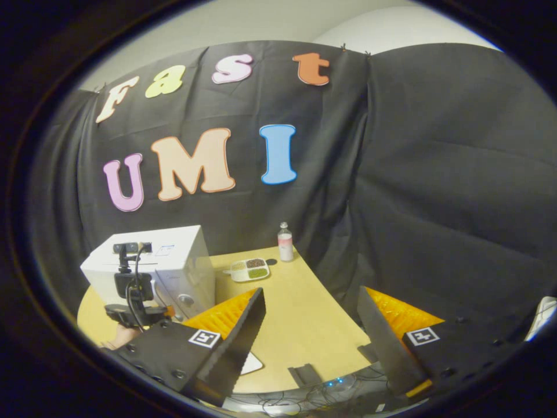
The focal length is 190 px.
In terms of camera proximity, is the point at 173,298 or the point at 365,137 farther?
the point at 365,137

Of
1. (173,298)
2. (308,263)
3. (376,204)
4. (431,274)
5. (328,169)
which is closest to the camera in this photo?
(173,298)

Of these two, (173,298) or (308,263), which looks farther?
(308,263)

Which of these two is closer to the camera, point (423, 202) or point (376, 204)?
point (423, 202)

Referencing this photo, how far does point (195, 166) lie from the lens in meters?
0.745

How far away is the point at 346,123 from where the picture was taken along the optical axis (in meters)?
0.788

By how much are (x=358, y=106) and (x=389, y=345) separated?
1.057 metres

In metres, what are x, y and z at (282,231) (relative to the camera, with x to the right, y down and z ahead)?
(0.017, 0.105, 0.764)

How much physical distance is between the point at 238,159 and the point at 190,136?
262mm

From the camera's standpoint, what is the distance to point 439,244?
0.454 m

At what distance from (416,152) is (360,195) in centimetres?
37.6

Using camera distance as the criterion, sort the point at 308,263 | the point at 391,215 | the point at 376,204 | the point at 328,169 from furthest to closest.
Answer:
1. the point at 308,263
2. the point at 328,169
3. the point at 376,204
4. the point at 391,215

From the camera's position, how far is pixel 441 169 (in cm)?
44.1

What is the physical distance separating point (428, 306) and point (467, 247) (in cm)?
33.1

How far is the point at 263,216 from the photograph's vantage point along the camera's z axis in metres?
0.882

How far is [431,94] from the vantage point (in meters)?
0.399

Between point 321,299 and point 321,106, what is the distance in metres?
0.977

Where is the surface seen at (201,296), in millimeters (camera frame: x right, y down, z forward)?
(-222, 262, 419)

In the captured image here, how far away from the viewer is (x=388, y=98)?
2.034ft

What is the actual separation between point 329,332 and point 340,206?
0.697 meters

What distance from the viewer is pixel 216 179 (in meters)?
0.784

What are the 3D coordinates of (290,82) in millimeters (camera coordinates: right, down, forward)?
(25, -726, 734)

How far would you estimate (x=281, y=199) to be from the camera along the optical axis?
2.889 feet
